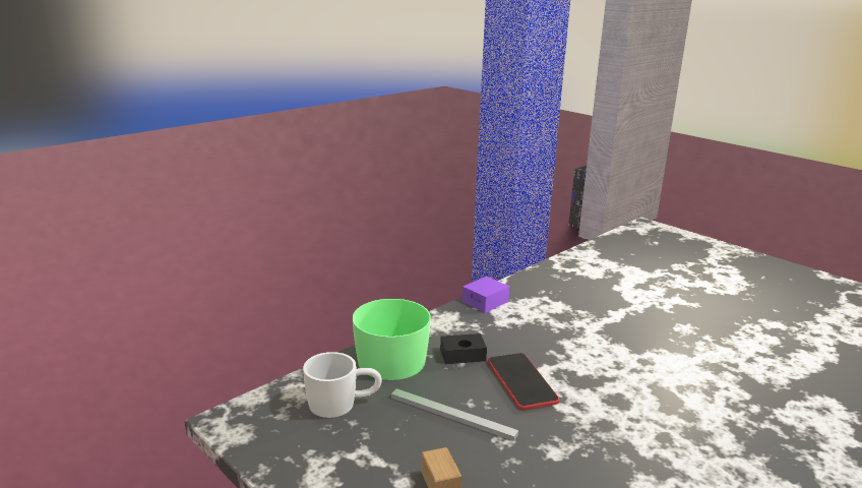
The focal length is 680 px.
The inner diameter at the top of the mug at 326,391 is 7.1 centimeters.
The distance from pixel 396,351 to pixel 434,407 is 11.0 centimeters.
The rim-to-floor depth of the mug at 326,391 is 6.6 centimeters.
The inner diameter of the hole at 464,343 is 2.4 centimeters.
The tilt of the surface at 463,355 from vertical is 0 deg.
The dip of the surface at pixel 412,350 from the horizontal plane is 85 deg.
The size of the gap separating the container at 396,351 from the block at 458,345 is 2.8 centimeters.
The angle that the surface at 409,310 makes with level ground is 87 deg.
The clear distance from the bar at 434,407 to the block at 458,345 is 11.2 centimeters.
